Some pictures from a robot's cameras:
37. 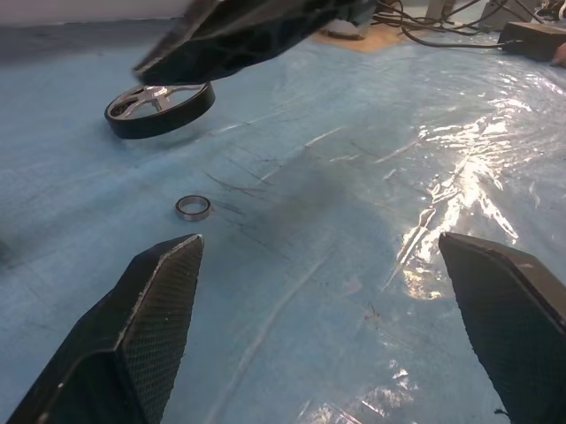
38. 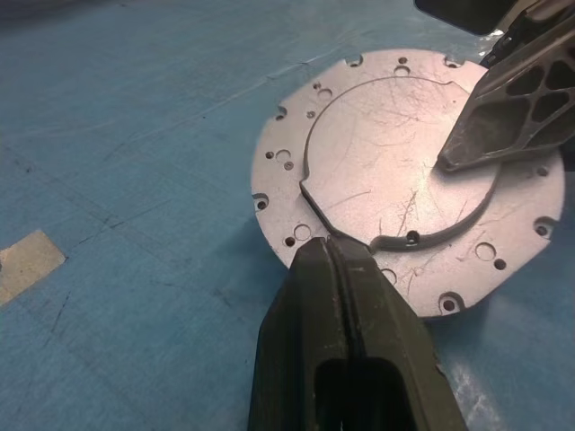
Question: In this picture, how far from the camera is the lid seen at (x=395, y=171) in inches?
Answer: The distance from the camera to the lid seen at (x=395, y=171) comes out to 4.2 in.

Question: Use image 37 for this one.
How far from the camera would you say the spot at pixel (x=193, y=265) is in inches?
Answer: The spot at pixel (x=193, y=265) appears at a camera distance of 3.7 in.

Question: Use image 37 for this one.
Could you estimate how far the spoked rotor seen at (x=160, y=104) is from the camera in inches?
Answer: The distance from the camera to the spoked rotor seen at (x=160, y=104) comes out to 9.8 in.

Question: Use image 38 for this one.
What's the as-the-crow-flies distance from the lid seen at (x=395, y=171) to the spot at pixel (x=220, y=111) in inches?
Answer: Between the lid seen at (x=395, y=171) and the spot at pixel (x=220, y=111), the distance is 5.6 in.

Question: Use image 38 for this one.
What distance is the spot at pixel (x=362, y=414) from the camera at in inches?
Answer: The distance from the camera to the spot at pixel (x=362, y=414) is 2.3 in.

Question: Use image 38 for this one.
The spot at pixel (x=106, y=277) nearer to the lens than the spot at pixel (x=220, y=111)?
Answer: yes

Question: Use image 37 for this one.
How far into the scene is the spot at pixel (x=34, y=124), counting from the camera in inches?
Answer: The spot at pixel (x=34, y=124) appears at a camera distance of 10.7 in.

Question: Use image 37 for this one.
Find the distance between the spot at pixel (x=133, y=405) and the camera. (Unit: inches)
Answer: From the lens, the spot at pixel (x=133, y=405) is about 2.4 in away.

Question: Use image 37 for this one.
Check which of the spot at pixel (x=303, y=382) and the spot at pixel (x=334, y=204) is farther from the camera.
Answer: For the spot at pixel (x=303, y=382) versus the spot at pixel (x=334, y=204), the deeper object is the spot at pixel (x=334, y=204).

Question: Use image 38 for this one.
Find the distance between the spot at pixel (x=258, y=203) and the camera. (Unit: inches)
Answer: The spot at pixel (x=258, y=203) appears at a camera distance of 4.5 in.

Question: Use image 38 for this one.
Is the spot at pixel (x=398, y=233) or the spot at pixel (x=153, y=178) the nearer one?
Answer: Of the spot at pixel (x=398, y=233) and the spot at pixel (x=153, y=178), the camera is closer to the spot at pixel (x=398, y=233).

